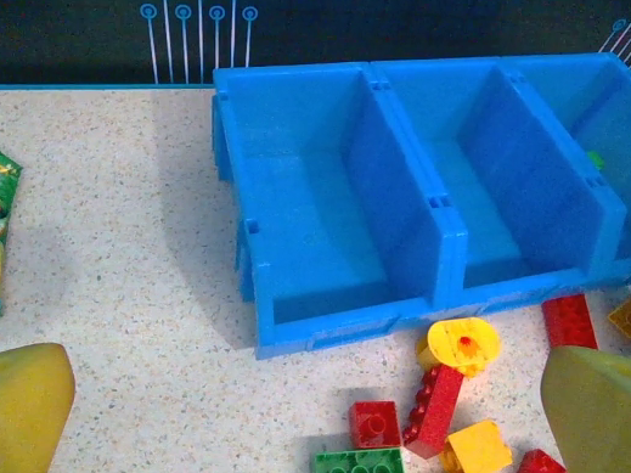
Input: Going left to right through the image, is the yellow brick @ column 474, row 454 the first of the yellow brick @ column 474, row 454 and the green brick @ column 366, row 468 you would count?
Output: No.
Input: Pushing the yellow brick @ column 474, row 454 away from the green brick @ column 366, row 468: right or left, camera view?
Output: Right.
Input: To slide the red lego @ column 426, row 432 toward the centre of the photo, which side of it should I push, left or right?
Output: Right.
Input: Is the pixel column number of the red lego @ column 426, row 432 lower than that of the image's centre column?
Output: No.
